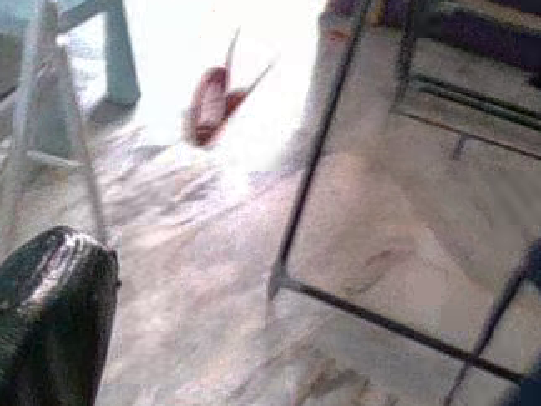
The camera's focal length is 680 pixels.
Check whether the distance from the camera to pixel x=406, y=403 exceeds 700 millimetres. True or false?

true

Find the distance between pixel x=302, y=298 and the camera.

1102 millimetres

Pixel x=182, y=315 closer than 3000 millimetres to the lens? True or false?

true

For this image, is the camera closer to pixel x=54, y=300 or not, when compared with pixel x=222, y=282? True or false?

true

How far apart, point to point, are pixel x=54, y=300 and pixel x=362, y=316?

991 millimetres

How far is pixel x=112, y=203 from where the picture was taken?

1217 millimetres

